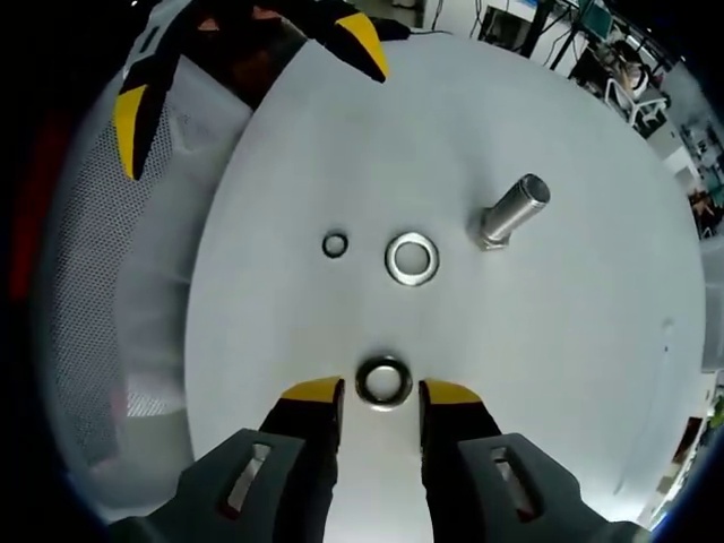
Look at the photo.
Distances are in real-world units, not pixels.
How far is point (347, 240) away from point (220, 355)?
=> about 12.4 cm
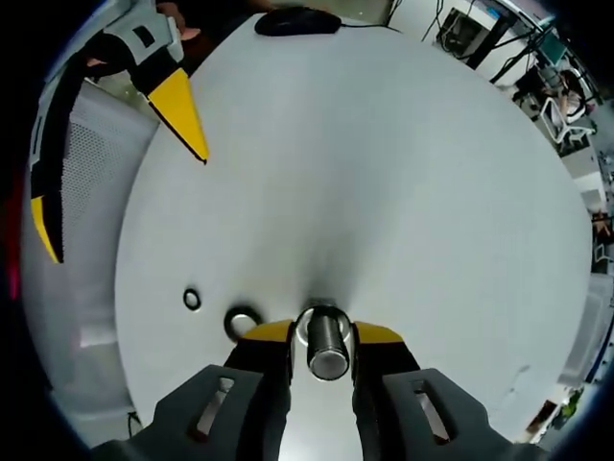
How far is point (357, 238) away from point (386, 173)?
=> about 5.6 cm
